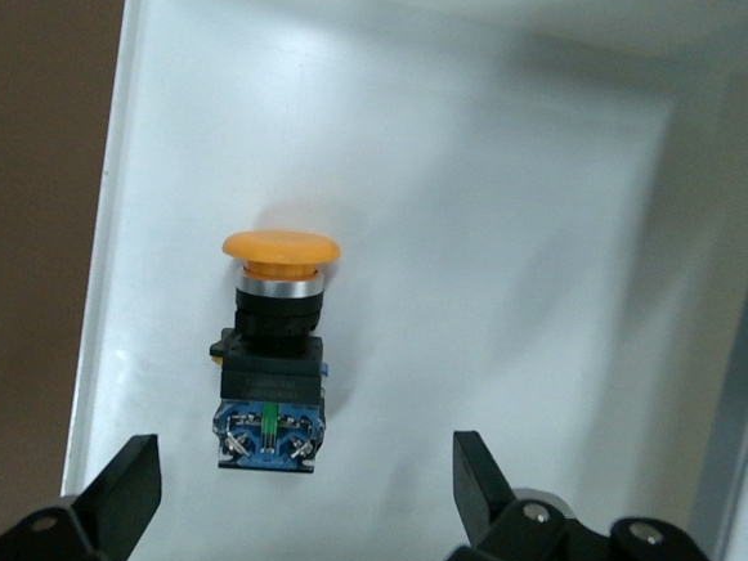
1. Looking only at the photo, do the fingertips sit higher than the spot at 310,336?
no
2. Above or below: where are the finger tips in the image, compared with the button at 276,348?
below
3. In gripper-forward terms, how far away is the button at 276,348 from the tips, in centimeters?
2.7
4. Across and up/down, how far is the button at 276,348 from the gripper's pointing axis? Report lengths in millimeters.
left: 13, then up: 23
